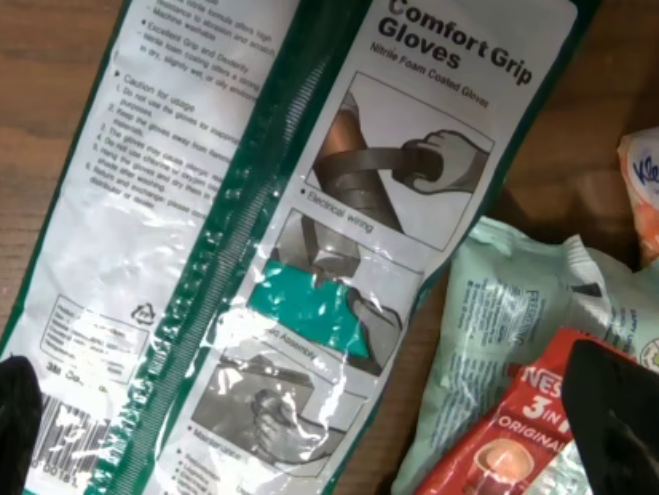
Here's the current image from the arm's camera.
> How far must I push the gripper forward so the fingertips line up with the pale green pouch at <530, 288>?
The fingertips would draw even with the pale green pouch at <530, 288> after a forward move of 6.9 cm.
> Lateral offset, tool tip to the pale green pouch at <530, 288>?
The left/right displacement of the pale green pouch at <530, 288> relative to the tool tip is 7.7 cm to the right.
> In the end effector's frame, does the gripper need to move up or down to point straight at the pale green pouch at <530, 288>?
For pointing at the pale green pouch at <530, 288>, the required vertical shift in gripper coordinates is down.
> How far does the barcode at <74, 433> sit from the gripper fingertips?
The barcode at <74, 433> lies roughly 13.0 cm from the fingertips.
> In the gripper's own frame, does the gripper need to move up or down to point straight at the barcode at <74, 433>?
In the end effector's frame, the vertical direction toward the barcode at <74, 433> is down.
